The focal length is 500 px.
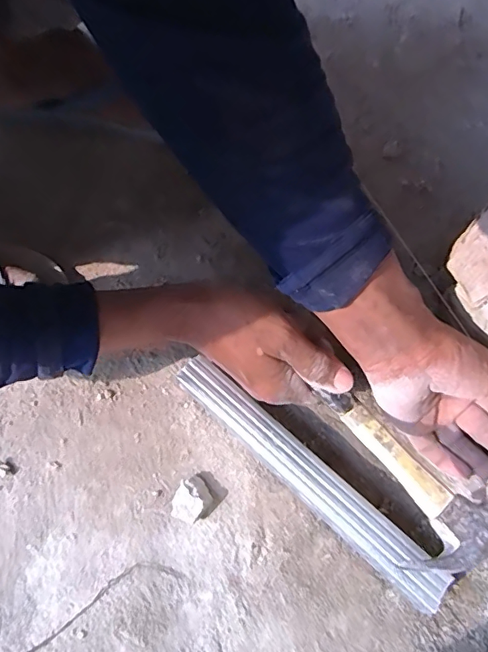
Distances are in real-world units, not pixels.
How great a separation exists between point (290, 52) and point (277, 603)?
37.6 cm

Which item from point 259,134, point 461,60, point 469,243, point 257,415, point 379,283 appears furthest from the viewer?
point 461,60

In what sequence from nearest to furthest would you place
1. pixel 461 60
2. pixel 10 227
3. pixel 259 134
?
pixel 259 134 < pixel 10 227 < pixel 461 60

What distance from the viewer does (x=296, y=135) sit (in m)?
0.270

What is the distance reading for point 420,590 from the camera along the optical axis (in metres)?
0.356

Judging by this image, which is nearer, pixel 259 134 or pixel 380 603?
pixel 259 134

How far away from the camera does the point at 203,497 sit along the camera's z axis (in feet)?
1.312

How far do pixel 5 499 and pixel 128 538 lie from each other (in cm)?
10.8

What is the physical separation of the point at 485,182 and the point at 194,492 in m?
0.401

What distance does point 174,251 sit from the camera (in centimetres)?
49.3

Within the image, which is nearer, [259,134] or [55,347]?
[259,134]

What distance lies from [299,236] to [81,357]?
0.551 ft

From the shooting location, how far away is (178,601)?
38.7cm

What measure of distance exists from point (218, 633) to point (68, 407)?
0.717 feet

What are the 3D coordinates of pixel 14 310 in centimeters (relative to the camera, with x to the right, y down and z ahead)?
(-15.2, -1.0, 33.4)

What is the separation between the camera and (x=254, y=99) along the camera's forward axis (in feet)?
0.845

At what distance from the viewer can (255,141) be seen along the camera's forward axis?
0.271m

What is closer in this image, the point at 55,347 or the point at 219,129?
the point at 219,129

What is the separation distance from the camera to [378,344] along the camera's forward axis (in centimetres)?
33.9

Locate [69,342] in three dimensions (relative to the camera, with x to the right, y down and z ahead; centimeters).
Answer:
(-11.8, 1.1, 33.9)

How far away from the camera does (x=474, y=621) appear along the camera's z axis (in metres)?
0.378

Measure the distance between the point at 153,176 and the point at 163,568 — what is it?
0.374 m

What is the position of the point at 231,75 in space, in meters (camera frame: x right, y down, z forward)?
(-0.006, -0.126, 0.252)
